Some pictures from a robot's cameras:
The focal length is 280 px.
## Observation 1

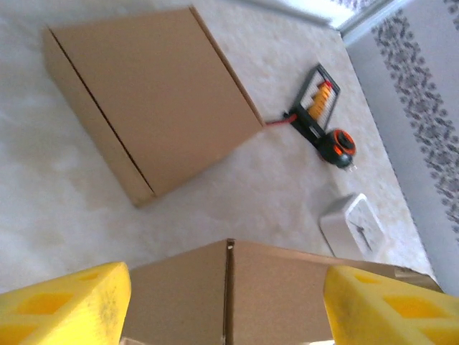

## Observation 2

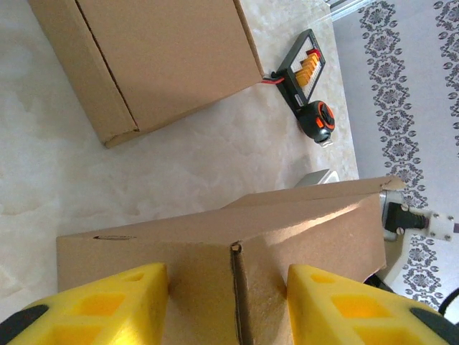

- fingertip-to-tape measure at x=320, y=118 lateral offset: right: 135 millimeters
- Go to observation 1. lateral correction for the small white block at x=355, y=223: right: 182 millimeters
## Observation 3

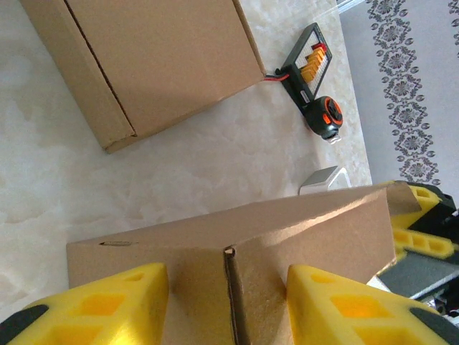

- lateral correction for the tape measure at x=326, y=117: right: 140 millimeters
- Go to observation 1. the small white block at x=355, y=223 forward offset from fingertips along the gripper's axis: 258 millimeters
